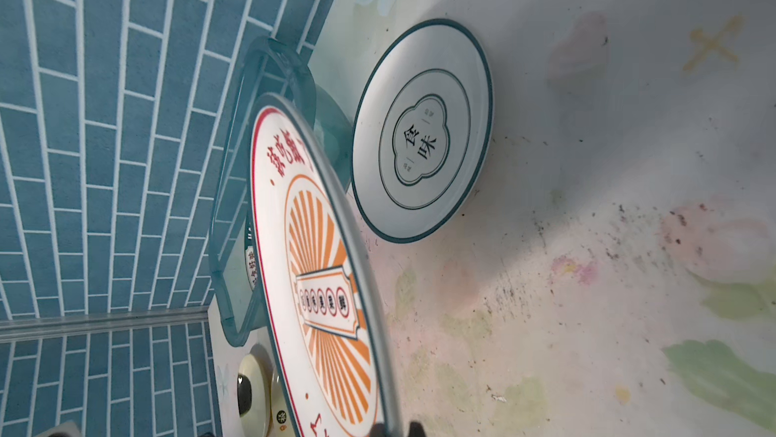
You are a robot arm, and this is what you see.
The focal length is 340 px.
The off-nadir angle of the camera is 50 deg.
